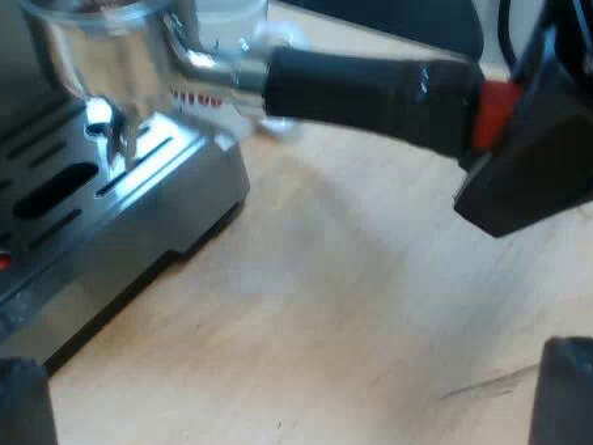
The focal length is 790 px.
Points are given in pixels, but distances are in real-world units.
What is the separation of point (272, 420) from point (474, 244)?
180 millimetres

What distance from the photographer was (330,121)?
0.929 feet

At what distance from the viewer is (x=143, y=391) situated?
1.268 feet

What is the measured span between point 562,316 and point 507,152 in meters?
0.218

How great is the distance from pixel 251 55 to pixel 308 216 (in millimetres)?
221

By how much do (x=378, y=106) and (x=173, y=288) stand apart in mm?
211

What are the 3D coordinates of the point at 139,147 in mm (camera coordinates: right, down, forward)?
(-89, -43, 446)

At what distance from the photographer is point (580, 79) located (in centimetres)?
22.9

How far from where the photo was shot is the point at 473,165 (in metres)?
0.274

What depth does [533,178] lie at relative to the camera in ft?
0.839

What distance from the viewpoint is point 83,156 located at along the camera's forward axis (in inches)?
17.20

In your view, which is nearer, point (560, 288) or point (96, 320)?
point (96, 320)

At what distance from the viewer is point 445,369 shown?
0.408 meters

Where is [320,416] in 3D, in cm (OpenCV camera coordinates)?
(1.1, 9.3, 38.1)

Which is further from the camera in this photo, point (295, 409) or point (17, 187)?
point (17, 187)

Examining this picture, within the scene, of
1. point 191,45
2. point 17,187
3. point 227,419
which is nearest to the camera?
point 191,45

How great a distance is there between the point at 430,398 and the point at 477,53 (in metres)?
0.753

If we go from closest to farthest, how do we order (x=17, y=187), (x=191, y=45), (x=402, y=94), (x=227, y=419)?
(x=402, y=94) < (x=191, y=45) < (x=227, y=419) < (x=17, y=187)

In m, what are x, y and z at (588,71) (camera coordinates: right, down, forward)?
(0.082, -0.042, 0.227)

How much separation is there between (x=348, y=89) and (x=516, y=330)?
0.215 meters

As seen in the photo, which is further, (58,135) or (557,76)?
(58,135)

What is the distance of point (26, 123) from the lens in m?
0.459

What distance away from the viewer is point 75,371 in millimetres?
394
